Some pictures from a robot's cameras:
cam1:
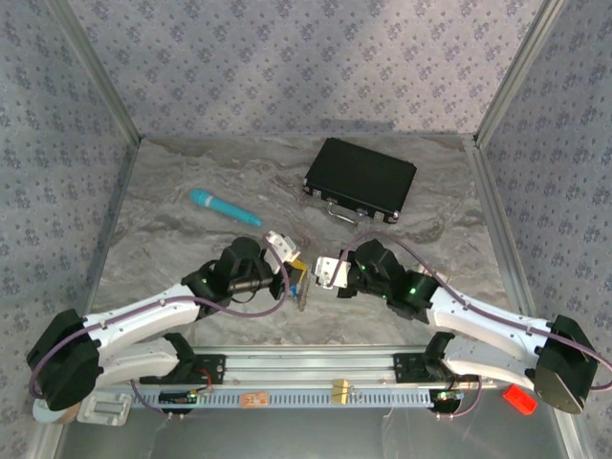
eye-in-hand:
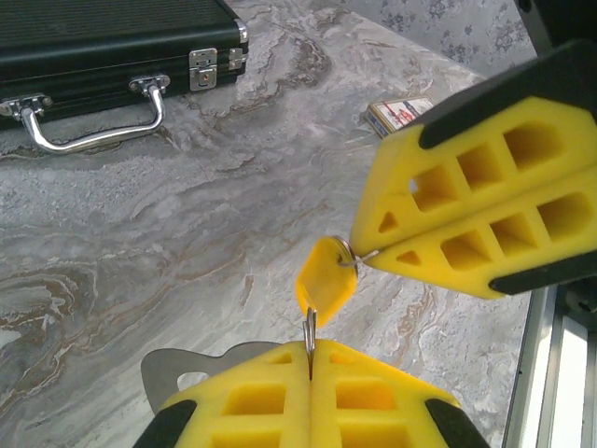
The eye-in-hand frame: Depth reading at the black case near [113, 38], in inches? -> 11.3
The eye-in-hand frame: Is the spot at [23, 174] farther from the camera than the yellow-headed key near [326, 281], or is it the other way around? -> spot at [23, 174]
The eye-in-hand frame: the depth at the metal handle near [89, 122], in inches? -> 12.4
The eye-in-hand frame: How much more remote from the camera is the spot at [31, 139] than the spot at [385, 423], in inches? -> 8.5
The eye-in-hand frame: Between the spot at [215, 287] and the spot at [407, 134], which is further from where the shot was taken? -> spot at [215, 287]
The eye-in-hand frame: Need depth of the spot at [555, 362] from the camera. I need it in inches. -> 11.0
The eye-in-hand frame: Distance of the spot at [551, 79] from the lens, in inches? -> 3.0
